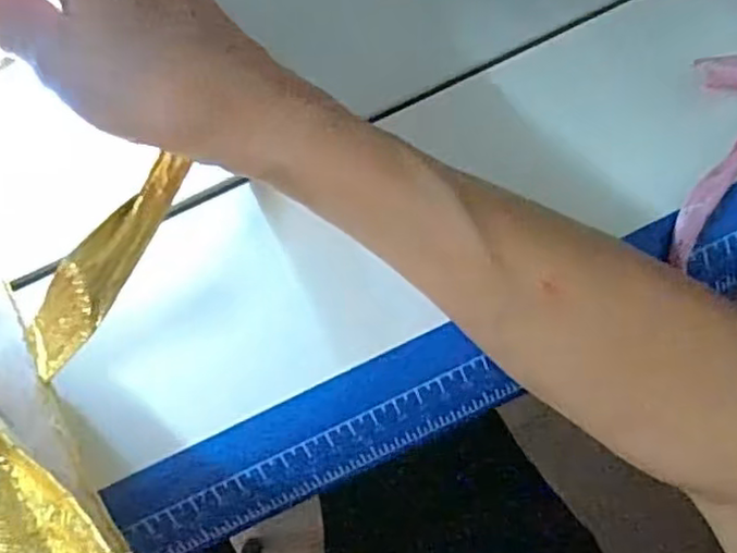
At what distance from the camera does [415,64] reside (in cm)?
29.9

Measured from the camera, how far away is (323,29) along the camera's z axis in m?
0.306

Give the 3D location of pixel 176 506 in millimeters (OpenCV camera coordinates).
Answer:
(-76, 91, 286)

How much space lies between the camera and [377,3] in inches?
12.05

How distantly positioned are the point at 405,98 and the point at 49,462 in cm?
19.6

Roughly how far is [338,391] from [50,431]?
0.360ft

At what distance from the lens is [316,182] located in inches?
9.48

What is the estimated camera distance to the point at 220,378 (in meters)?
0.291

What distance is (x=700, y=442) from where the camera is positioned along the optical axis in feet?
0.814

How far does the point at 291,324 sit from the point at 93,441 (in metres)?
0.087

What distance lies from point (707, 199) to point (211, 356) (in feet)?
0.670

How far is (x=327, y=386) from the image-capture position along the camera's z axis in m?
0.289

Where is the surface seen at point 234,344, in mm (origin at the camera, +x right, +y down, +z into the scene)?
(-54, 28, 294)

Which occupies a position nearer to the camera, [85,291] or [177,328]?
[85,291]

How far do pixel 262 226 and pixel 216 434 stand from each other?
0.085 m

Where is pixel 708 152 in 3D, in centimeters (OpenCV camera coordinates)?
(13.3, -4.8, 28.1)

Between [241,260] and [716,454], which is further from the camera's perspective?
[241,260]

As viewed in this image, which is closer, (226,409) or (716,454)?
(716,454)

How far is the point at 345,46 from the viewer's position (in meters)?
0.303

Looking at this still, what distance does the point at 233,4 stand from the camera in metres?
0.305

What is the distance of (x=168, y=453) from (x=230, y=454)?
0.93 inches
